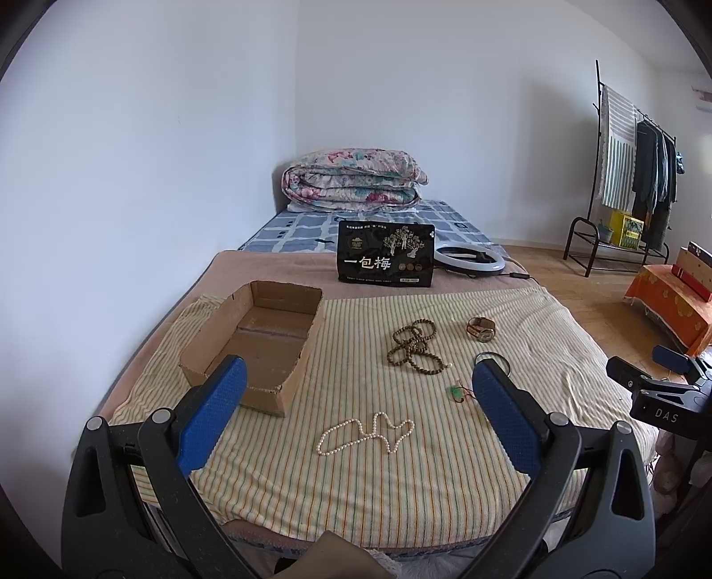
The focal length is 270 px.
Q: Which sits in front relative to the camera, the surface at (x=329, y=192) or the striped cloth located at (x=401, y=490)?
A: the striped cloth located at (x=401, y=490)
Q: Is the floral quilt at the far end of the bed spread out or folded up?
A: It is folded up.
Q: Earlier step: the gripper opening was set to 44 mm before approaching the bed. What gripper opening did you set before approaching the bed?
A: 44 mm.
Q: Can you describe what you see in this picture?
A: A bed in a white-walled room is covered with a striped cloth holding an open box, beaded strands and other small items, with a black package and bedding behind them and black gripper arms in front.
Q: How far do you reckon the black snack pouch located at (x=386, y=259) is from the cardboard box located at (x=258, y=343)?
A: I get 35.7 centimeters.
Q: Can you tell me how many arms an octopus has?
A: An octopus has eight arms.
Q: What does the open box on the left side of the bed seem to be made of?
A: It seems to be made of brown cardboard.
